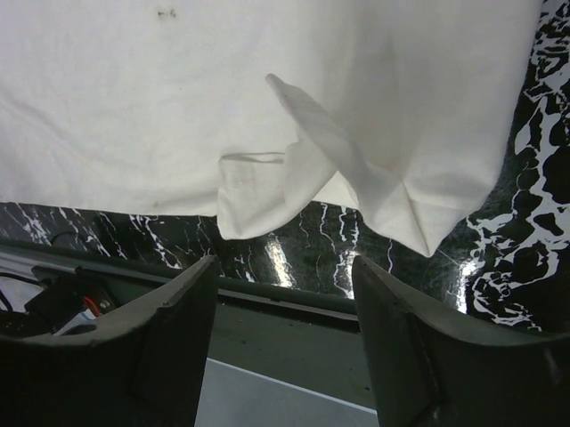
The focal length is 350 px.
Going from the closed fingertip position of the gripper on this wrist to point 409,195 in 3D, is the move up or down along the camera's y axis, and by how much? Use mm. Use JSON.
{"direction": "up", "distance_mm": 32}

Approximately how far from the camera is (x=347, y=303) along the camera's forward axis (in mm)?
312

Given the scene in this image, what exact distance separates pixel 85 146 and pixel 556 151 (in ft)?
1.247

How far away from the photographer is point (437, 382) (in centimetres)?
6.5

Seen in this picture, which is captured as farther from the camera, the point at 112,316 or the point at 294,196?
the point at 294,196

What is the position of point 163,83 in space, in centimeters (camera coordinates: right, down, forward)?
(-9.4, -10.1, 26.0)

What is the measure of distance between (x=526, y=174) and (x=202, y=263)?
17.8cm

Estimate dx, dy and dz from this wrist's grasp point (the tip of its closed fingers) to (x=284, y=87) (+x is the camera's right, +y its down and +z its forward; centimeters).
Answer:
(0.0, -7.8, 0.8)

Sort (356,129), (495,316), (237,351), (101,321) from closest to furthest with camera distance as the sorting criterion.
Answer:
(101,321), (356,129), (495,316), (237,351)

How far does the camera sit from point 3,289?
747 mm

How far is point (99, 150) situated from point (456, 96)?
0.315m

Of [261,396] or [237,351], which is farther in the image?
[261,396]

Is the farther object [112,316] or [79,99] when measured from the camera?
[79,99]

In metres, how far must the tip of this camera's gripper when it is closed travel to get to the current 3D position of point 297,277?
0.173

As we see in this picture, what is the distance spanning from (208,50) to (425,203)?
6.64 inches

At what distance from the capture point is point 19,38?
0.297m

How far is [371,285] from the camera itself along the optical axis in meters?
0.114

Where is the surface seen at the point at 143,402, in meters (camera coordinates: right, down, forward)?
(-0.030, 0.039, 0.072)

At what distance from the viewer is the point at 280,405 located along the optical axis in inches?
18.73

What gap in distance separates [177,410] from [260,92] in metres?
0.193

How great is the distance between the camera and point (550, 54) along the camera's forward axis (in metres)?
0.158

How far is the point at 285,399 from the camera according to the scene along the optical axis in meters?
0.460

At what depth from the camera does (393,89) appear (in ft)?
0.640

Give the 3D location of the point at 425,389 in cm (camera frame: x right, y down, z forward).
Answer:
(2.8, 3.5, 7.1)

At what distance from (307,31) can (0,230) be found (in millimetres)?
637

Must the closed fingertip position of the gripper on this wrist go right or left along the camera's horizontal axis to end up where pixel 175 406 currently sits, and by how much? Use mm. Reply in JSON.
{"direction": "left", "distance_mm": 28}

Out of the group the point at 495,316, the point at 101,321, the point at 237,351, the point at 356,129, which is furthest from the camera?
the point at 237,351
